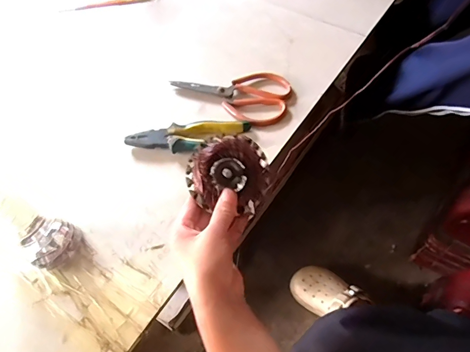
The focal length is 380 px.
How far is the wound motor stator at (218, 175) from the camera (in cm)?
40.0
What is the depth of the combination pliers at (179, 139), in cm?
59.1
